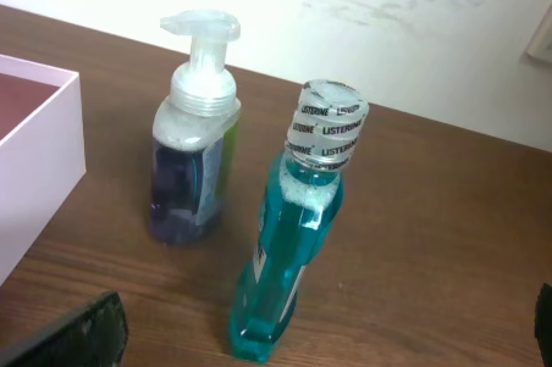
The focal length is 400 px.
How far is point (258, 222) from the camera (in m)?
0.35
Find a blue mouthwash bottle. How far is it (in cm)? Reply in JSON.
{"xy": [303, 192], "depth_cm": 18.5}
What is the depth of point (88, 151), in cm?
36.3
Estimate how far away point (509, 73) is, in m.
0.61
